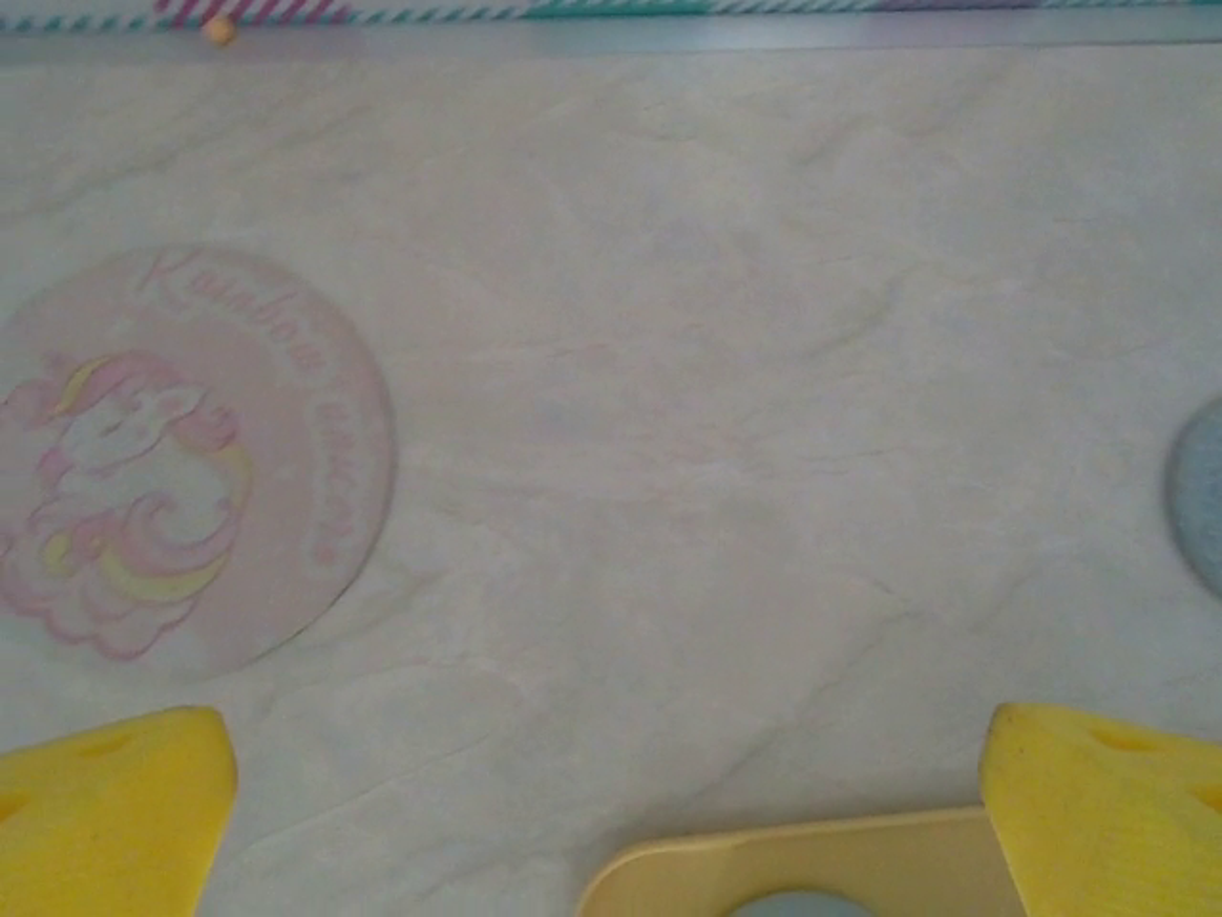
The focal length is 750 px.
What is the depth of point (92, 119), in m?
0.33
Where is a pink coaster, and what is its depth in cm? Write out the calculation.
Position in the image: (197, 409)
Opposite edges: (195, 247), (195, 671)
Apparent span = 671 - 247 = 424 px
Actual span: about 18.0 cm
Distance = focal length * actual span / apparent span = 750 * 18.0 / 424 = 31.8 cm
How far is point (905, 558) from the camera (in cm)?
32.1
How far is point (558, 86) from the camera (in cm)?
34.6
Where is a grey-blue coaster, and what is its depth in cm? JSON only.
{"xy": [1194, 469], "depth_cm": 33.1}
